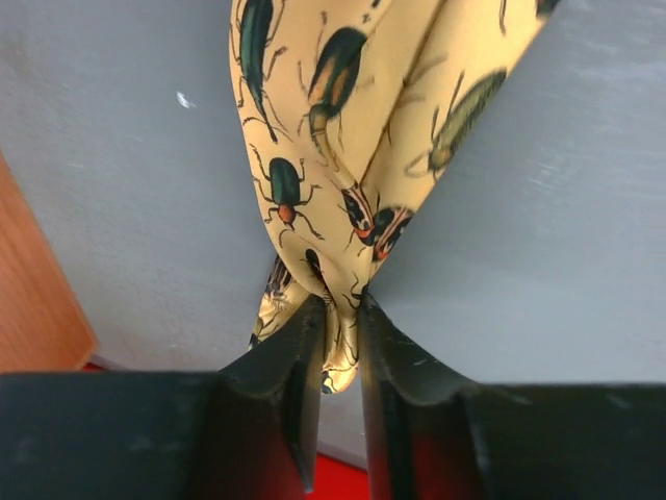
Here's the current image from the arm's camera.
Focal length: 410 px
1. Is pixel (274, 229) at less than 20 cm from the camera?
yes
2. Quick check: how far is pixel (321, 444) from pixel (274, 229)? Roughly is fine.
They're about 18 cm apart.
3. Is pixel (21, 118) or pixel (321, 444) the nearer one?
Pixel (21, 118) is nearer.
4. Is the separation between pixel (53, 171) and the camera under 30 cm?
yes
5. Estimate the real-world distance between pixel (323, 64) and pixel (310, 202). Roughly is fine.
Estimated: 3 cm.
